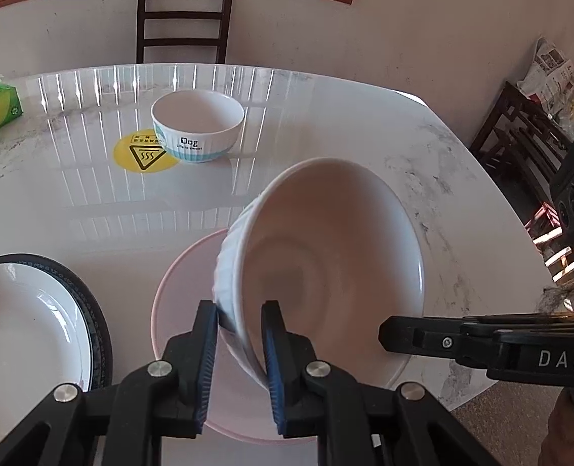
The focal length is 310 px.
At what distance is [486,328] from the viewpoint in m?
0.103

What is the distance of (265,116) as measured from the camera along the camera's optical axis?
493mm

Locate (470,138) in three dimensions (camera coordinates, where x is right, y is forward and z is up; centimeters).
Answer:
(143.5, 200.9, 69.3)

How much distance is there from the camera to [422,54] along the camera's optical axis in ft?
4.434

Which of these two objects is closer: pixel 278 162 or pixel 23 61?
pixel 278 162

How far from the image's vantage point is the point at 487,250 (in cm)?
42.7

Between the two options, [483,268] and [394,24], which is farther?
[394,24]

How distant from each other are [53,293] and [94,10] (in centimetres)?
113.0

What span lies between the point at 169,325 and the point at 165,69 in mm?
576

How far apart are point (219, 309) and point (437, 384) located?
272mm

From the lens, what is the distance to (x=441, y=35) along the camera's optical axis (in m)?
1.276

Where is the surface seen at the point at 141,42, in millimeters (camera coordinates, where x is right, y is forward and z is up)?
(-506, 890, 706)

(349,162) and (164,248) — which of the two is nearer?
(349,162)

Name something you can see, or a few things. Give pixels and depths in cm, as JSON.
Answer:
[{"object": "pink plate", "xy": [182, 292], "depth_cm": 18.2}, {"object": "big white bowl", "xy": [324, 261], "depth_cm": 18.8}]

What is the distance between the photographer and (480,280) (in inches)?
14.90

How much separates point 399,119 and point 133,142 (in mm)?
549

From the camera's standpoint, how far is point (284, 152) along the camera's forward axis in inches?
17.16

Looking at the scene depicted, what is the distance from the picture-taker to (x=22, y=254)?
0.667ft
